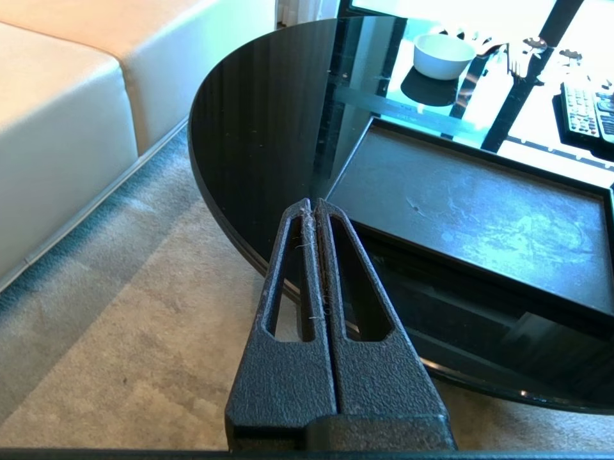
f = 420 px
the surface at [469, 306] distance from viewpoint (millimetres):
462
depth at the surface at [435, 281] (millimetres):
480
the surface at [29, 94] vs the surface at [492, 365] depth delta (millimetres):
275
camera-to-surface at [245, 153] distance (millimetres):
595
